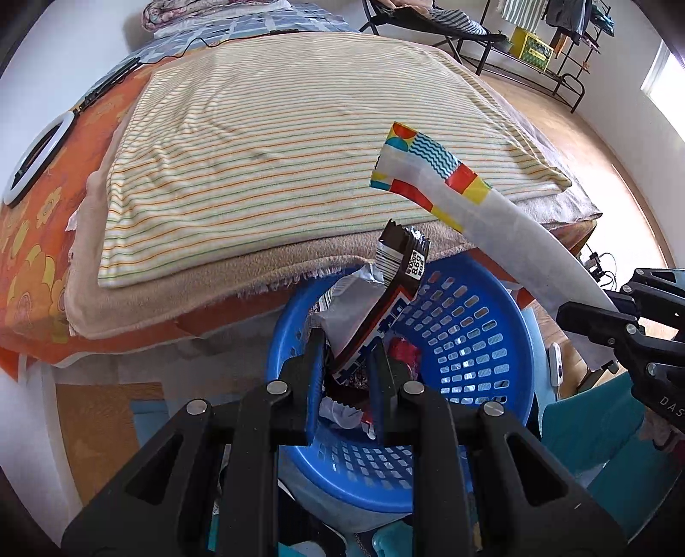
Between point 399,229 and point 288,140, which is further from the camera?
point 288,140

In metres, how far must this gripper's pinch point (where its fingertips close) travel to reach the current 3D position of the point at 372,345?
0.035

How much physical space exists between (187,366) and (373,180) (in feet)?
1.425

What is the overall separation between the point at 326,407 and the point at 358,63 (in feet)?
1.681

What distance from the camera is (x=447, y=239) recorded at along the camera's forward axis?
0.628 ft

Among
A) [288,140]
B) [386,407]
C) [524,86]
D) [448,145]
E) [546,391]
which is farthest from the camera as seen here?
[524,86]

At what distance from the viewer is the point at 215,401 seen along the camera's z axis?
1.224 feet

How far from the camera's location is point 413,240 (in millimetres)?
88

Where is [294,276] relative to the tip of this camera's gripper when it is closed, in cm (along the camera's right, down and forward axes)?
(-3.0, -3.2, 3.1)

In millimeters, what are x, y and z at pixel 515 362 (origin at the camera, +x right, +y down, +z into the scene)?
(179, 95, 220)

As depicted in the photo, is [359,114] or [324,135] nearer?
[324,135]

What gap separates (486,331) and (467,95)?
35.8cm

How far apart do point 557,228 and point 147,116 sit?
519 millimetres

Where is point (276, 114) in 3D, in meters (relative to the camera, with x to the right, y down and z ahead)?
(-0.067, -0.157, 0.227)

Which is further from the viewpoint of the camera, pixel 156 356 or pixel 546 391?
pixel 546 391

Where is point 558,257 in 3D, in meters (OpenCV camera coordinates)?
(0.113, -0.007, 0.104)

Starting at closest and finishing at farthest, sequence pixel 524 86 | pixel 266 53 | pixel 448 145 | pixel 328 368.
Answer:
pixel 328 368
pixel 448 145
pixel 266 53
pixel 524 86

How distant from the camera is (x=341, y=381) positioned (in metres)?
0.101

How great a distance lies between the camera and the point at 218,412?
6.8 centimetres

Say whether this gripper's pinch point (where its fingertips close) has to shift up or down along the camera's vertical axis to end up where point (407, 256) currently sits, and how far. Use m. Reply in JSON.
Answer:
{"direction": "up", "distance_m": 0.040}

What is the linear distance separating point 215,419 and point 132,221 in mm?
182

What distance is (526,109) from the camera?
1151mm

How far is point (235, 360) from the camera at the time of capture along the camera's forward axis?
404 millimetres

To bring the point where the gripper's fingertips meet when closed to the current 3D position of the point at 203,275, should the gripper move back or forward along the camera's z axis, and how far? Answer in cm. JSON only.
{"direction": "forward", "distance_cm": 2.2}

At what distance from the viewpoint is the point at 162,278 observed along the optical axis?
14.8cm

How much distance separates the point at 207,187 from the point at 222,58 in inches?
12.38

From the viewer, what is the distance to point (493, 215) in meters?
0.119
